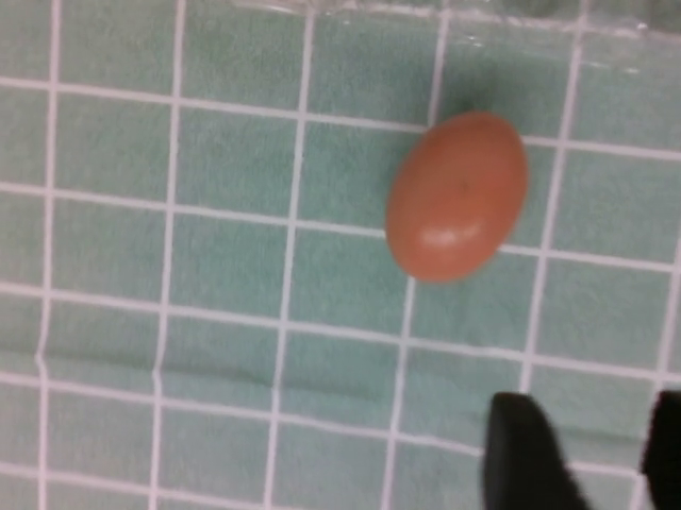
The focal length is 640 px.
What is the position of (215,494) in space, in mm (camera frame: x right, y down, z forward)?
(-53, 97, 279)

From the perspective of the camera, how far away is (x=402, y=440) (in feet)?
0.88

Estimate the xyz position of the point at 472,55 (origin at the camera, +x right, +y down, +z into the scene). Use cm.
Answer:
(4.9, -7.8, 23.9)

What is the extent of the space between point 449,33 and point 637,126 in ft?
0.25

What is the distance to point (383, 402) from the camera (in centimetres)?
26.6

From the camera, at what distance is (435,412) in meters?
0.27

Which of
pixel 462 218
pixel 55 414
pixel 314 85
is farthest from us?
pixel 55 414

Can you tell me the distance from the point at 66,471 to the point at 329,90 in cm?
19.8

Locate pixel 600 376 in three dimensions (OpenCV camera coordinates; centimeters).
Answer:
(10.3, 4.3, 25.6)

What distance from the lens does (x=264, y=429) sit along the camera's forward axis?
27.2cm

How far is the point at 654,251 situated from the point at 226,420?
183 mm

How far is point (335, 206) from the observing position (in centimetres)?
25.2

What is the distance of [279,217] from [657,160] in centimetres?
14.3

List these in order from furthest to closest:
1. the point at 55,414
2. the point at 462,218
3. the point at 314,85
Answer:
the point at 55,414, the point at 314,85, the point at 462,218

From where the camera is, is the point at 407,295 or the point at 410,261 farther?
the point at 407,295

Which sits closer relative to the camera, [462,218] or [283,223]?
[462,218]

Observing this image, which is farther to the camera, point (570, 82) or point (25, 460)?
point (25, 460)

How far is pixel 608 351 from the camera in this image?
0.25 m

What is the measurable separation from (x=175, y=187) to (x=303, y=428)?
11.2 cm

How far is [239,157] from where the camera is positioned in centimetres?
25.2

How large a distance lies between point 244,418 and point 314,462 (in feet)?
0.12

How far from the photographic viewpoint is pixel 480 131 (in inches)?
8.61

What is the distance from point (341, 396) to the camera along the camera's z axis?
266 millimetres
